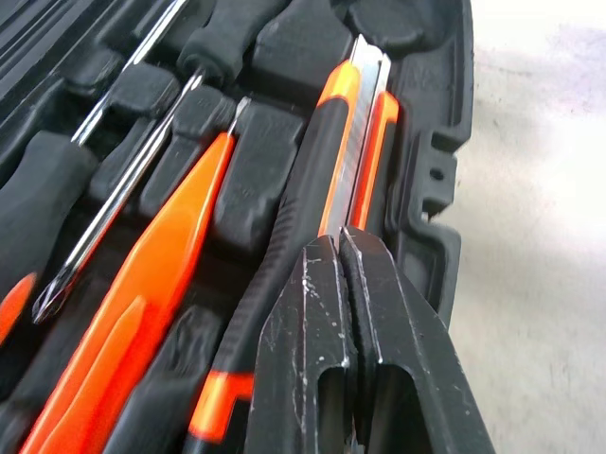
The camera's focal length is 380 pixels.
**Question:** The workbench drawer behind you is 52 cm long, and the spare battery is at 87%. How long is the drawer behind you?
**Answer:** The drawer behind me is 52 cm long.

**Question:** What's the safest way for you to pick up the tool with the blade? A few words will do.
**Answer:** By the handle, avoiding the blade.

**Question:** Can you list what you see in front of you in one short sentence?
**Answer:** I see a black molded tool case holding screwdrivers, a slim orange tool and an orange-and-black utility knife, with my black gripper over it.

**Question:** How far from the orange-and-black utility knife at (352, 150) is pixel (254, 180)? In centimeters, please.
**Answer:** 3.6 cm

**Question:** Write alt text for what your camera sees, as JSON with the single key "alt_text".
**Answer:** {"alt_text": "A black robot gripper above a black molded tool case holding orange and black hand tools on a pale surface."}

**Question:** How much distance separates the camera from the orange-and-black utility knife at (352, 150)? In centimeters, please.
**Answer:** 12.6 cm

